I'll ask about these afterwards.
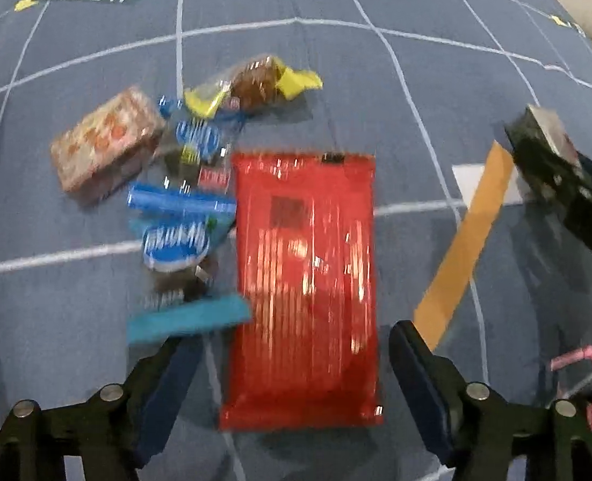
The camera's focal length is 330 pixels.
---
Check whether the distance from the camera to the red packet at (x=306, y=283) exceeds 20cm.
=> no
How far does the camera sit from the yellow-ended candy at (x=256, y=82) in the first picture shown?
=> 13.1cm
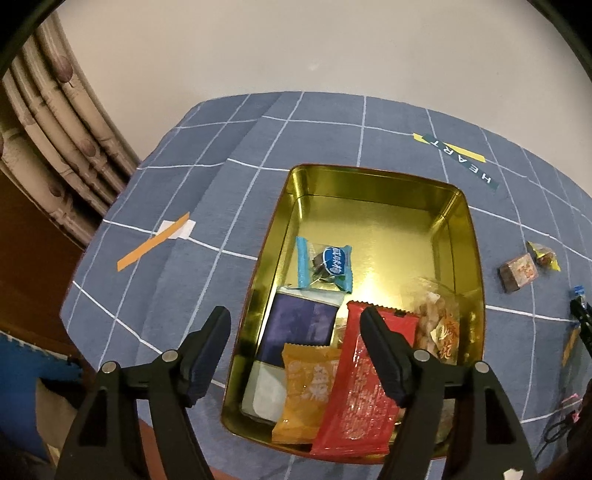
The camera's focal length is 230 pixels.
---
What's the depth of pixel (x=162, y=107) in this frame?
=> 49.4cm
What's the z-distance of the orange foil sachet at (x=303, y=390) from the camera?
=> 13.4cm
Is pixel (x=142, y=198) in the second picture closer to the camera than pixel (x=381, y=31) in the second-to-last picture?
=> no
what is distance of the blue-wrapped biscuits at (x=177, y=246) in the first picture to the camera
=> 10.8cm
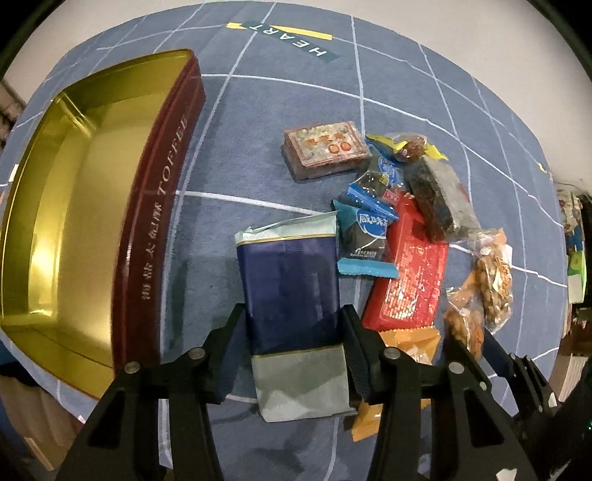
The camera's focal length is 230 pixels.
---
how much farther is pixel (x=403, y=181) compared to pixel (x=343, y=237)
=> 2.2cm
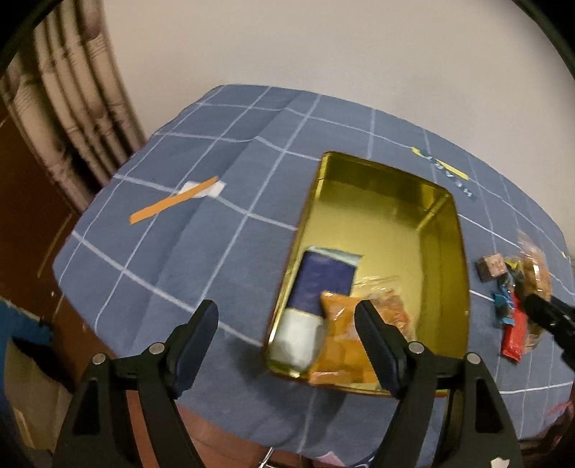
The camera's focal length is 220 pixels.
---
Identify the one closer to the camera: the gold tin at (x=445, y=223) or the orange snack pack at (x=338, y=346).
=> the orange snack pack
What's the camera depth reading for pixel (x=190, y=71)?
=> 45.0cm
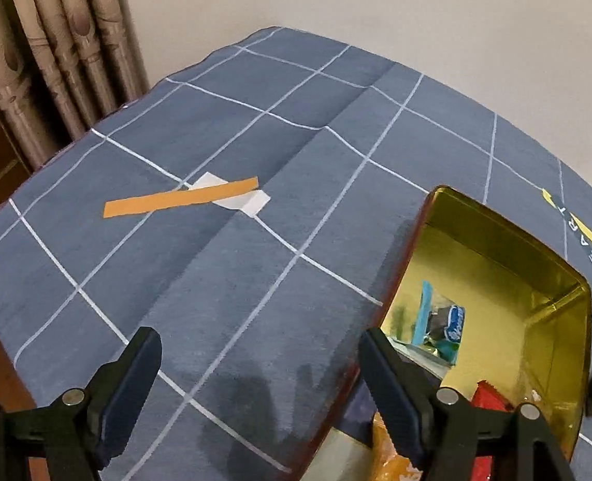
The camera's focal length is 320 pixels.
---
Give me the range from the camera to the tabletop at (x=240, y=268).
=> 21.4cm
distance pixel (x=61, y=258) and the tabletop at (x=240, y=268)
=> 15.5cm
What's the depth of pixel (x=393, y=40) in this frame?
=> 40.5cm
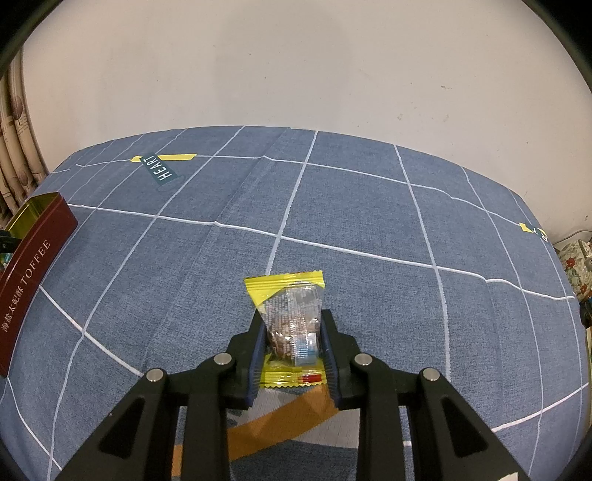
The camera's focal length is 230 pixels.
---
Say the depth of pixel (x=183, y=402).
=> 6.1cm
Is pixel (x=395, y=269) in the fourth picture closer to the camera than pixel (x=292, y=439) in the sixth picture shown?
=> no
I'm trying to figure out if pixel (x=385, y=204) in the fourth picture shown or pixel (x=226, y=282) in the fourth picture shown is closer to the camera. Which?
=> pixel (x=226, y=282) in the fourth picture shown
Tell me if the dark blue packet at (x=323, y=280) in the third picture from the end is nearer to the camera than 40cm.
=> yes
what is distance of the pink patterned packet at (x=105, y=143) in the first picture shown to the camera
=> 11.4cm
